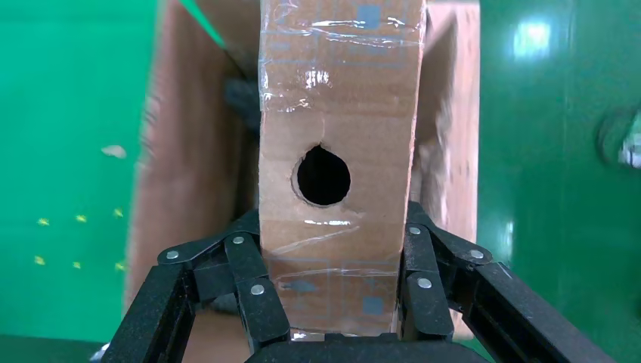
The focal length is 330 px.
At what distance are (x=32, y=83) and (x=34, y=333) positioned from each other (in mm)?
400

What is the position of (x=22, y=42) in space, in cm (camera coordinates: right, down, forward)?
(-45.9, -21.8, 50.0)

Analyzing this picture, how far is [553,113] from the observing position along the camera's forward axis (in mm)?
493

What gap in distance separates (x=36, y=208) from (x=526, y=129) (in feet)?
2.54

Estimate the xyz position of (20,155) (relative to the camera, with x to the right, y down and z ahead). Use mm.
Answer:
(-474, -47, 512)

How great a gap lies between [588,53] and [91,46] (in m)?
0.75

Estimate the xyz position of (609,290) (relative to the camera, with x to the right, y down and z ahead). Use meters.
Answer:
(0.449, 0.164, 0.511)

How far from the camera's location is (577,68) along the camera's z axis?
488 millimetres

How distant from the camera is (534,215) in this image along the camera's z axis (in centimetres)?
50.4

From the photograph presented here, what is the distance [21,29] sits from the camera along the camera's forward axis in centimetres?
49.9

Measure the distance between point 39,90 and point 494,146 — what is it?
0.70 metres

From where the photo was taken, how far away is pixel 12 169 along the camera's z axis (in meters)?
0.51

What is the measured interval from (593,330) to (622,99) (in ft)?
1.18

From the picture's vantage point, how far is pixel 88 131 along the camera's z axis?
0.51 m

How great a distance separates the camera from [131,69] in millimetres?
501

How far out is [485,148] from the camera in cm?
49.7

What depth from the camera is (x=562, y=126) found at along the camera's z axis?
1.622 feet

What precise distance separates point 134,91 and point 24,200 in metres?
0.25
